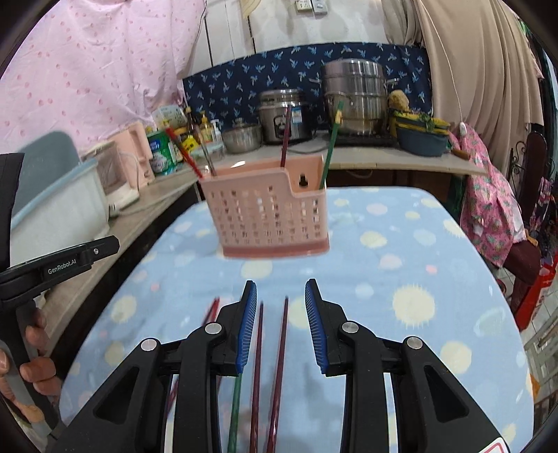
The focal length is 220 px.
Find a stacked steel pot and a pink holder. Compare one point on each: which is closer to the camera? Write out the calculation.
Stacked steel pot: at (355, 95), depth: about 65.9 cm
Pink holder: at (268, 212), depth: about 31.5 cm
Depths: 31.5 < 65.9
Closer: pink holder
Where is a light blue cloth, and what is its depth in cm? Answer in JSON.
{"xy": [400, 272], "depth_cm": 28.1}
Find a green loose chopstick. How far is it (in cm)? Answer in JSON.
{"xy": [235, 411], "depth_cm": 16.2}
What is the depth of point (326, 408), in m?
0.16
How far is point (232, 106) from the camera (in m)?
1.11
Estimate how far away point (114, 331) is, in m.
0.25
